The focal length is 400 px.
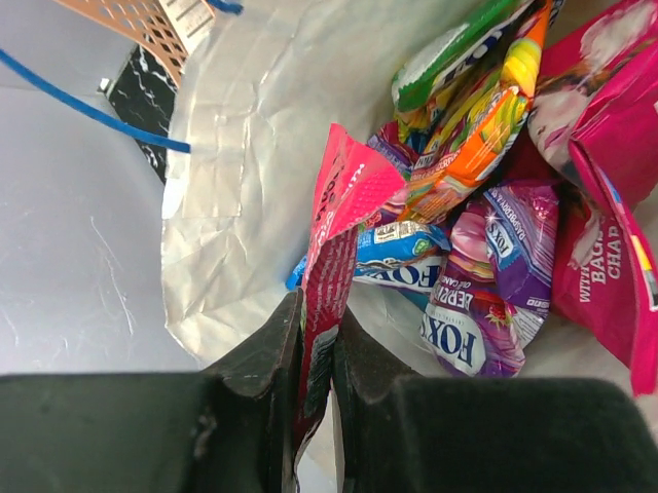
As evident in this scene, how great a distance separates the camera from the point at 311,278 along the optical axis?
97 mm

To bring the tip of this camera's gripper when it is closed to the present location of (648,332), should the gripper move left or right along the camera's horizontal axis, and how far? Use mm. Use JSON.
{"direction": "right", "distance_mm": 109}

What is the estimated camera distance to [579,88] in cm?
18.1

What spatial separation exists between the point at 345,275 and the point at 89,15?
0.420 m

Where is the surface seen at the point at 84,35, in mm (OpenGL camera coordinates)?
(-315, 285, -530)

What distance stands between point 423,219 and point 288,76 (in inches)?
5.37

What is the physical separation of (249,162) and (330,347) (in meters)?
0.168

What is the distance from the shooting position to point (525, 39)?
0.696 ft

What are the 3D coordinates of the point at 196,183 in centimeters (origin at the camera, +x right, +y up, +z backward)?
(-6.8, 3.6, -22.0)

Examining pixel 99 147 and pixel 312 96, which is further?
pixel 99 147

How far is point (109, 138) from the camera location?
0.600 metres

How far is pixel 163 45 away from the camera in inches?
17.57

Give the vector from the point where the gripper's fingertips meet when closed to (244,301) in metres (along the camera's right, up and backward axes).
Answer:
(-0.051, -0.017, -0.127)

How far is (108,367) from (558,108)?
1.480ft

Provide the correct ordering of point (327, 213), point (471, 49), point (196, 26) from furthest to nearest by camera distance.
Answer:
point (196, 26), point (471, 49), point (327, 213)

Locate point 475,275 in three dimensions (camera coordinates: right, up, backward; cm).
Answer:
(10.0, -1.7, -26.1)

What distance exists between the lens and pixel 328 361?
0.107 meters

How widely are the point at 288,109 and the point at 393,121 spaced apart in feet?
0.367

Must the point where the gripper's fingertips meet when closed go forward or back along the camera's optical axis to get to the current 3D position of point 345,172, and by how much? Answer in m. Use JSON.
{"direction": "back", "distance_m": 0.048}

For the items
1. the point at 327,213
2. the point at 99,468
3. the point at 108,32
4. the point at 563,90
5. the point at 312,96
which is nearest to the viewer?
the point at 99,468

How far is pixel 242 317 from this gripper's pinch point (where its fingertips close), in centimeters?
12.7

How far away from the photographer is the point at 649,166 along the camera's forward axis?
16.3cm

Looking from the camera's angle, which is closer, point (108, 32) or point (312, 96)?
point (312, 96)

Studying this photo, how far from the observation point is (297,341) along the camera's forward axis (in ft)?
0.318

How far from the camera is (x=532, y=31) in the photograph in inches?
8.43

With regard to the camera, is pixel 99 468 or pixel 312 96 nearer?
pixel 99 468

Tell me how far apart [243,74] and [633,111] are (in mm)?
175
